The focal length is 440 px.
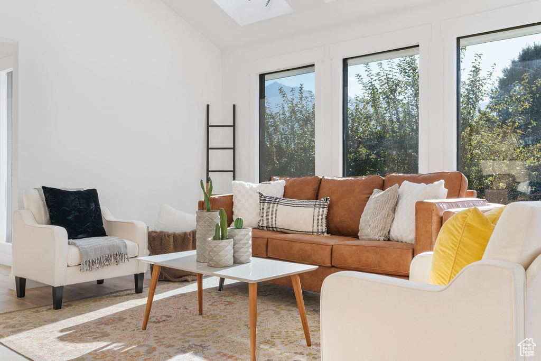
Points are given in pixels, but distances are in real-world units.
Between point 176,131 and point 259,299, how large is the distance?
2.52 m

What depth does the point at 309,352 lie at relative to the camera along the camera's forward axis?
226cm

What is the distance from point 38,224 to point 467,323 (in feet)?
10.6

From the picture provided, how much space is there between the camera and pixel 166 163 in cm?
502

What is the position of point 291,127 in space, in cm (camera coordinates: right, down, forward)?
(24, -62, 514)

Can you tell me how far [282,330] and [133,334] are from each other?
0.86 metres

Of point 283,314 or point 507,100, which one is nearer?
point 283,314

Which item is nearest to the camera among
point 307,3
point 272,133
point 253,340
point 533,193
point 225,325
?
point 253,340

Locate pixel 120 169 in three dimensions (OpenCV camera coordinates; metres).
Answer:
(-1.56, -0.11, 4.58)

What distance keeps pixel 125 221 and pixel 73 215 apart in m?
0.41

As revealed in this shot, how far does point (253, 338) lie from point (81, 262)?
177 centimetres

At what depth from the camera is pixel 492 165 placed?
3.73 m

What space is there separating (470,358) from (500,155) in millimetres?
2930

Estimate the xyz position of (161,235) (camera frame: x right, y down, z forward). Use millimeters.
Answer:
(-1012, 515, 4102)

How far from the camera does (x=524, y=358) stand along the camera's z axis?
3.81 feet

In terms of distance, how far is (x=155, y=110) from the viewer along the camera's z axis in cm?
492

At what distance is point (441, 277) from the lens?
146 centimetres

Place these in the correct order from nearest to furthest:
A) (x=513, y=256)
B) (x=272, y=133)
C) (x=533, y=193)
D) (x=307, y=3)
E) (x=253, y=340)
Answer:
(x=513, y=256) → (x=253, y=340) → (x=533, y=193) → (x=307, y=3) → (x=272, y=133)

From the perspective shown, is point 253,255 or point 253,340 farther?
point 253,255

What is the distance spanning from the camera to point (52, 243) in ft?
10.4

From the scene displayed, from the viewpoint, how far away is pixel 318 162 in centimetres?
478

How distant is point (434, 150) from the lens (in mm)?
3965
